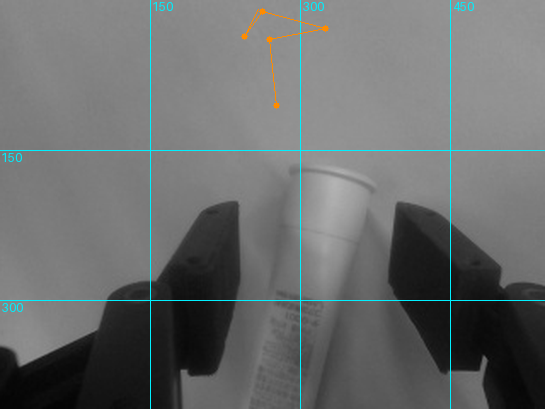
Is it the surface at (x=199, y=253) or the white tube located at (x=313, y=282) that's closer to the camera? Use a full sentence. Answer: Of the surface at (x=199, y=253) and the white tube located at (x=313, y=282), nearest the camera position is the surface at (x=199, y=253).
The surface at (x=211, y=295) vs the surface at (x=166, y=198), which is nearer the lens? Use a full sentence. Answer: Of the surface at (x=211, y=295) and the surface at (x=166, y=198), the shallower in depth is the surface at (x=211, y=295).
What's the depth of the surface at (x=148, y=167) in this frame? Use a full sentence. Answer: From the lens, the surface at (x=148, y=167) is about 0.136 m away.
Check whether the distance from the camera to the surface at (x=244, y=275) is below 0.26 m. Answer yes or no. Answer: Yes
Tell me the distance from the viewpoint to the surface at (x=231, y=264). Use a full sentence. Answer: From where the picture was taken, the surface at (x=231, y=264) is about 0.090 m away.
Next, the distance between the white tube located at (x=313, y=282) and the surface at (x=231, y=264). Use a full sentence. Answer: From the white tube located at (x=313, y=282) to the surface at (x=231, y=264) it is 0.023 m.
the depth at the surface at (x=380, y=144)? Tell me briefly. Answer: The surface at (x=380, y=144) is at a depth of 0.124 m.
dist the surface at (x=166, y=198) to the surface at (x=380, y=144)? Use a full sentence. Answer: The surface at (x=166, y=198) and the surface at (x=380, y=144) sit about 0.077 m from each other.
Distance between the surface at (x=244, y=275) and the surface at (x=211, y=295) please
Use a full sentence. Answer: The segment joining the surface at (x=244, y=275) and the surface at (x=211, y=295) has a length of 0.052 m.
